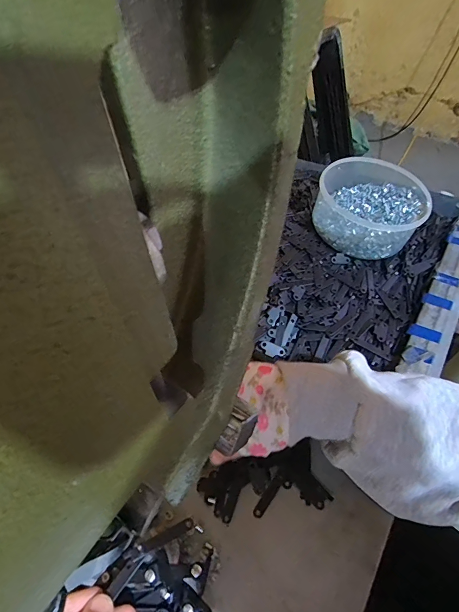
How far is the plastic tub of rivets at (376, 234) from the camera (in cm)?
52.1
